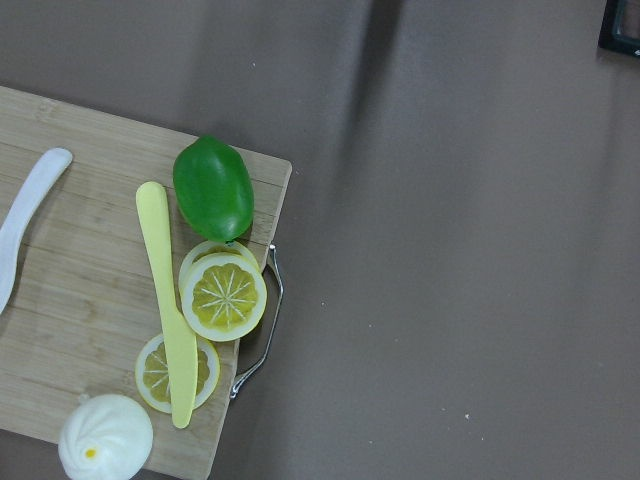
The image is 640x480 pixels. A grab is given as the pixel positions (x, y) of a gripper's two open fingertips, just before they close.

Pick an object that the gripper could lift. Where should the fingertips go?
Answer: [[170, 206], [267, 181]]

